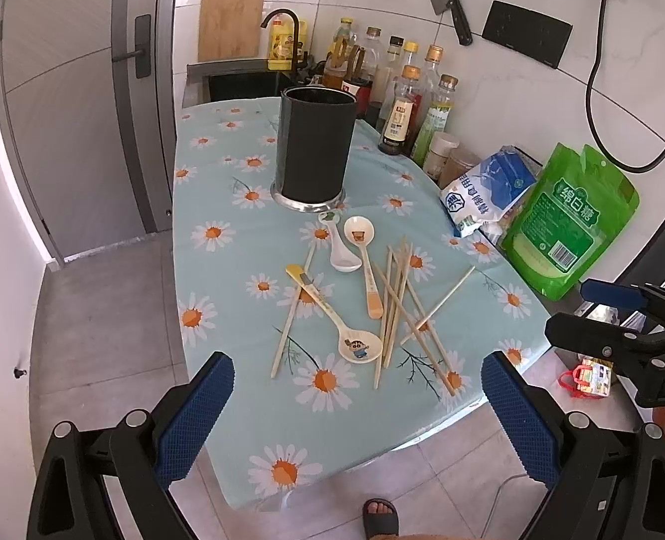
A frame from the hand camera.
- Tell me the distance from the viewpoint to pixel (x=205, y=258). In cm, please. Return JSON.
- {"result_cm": 36.4}
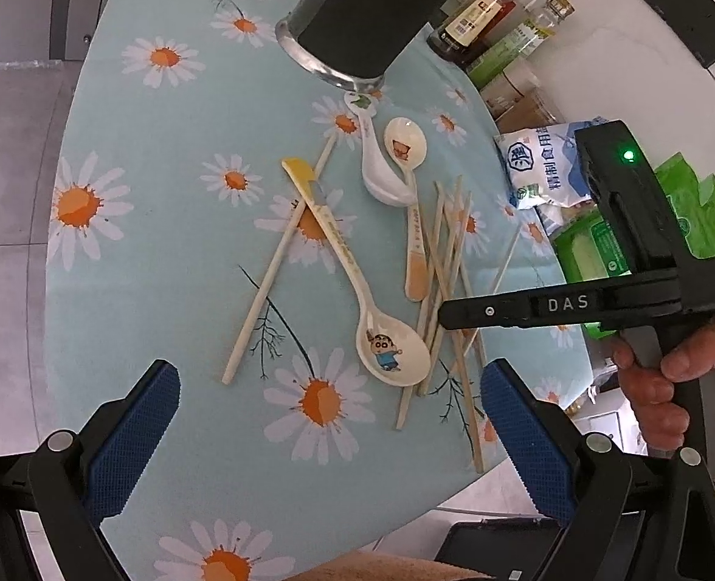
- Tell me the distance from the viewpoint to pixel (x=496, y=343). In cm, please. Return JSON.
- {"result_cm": 28.1}
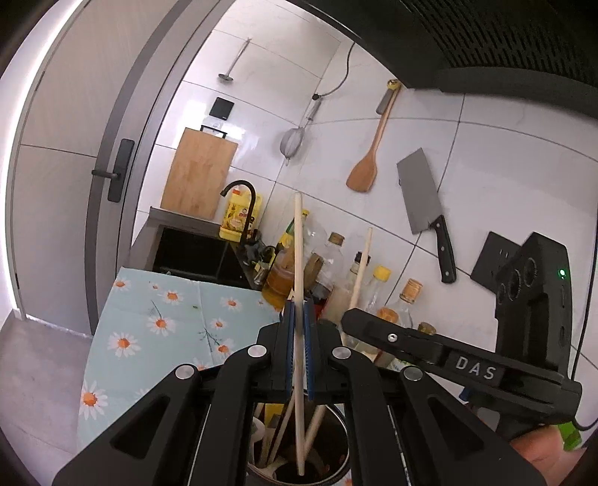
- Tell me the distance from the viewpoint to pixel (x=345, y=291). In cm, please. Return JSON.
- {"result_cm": 48.0}
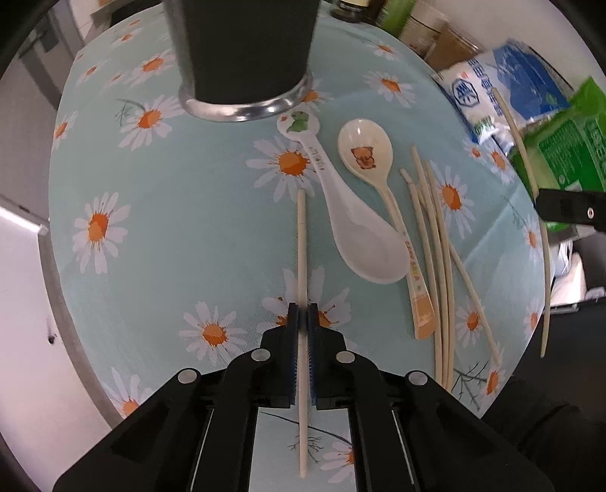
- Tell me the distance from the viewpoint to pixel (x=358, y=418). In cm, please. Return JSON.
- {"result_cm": 5.2}
